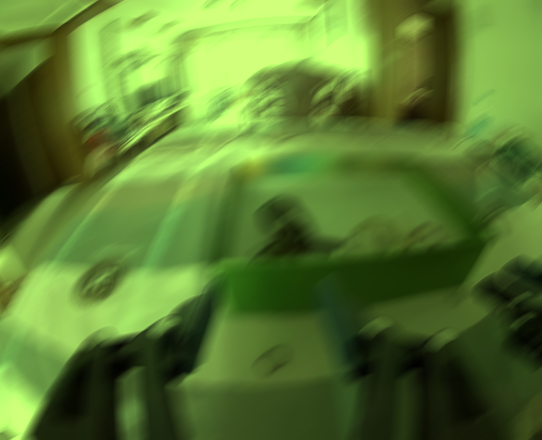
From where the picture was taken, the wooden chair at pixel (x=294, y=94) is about 1026 millimeters away.
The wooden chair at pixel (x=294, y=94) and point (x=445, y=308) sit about 1099 millimeters from each other.
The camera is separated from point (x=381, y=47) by 1625 millimeters.
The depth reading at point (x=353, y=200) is 354 millimeters.
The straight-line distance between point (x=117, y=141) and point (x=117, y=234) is 2822 millimeters.
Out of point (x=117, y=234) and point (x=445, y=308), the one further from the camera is point (x=117, y=234).
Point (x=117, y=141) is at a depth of 2364 millimeters.
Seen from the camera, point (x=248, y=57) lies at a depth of 4707 millimeters.
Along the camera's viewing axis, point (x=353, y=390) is 142 millimeters out.
